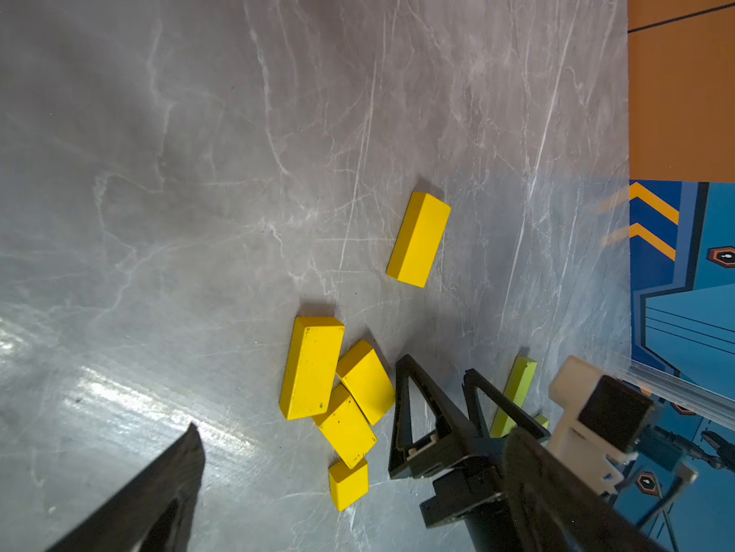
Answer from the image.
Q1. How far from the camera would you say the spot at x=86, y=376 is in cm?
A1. about 13.7 cm

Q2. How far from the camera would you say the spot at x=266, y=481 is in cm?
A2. about 21.3 cm

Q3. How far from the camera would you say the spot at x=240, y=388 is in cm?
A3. about 18.3 cm

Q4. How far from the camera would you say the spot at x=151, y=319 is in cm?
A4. about 14.6 cm

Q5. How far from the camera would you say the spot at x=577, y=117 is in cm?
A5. about 32.9 cm

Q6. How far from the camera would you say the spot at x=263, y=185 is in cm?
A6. about 16.0 cm

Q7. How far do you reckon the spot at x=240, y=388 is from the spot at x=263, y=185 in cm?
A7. about 11.2 cm

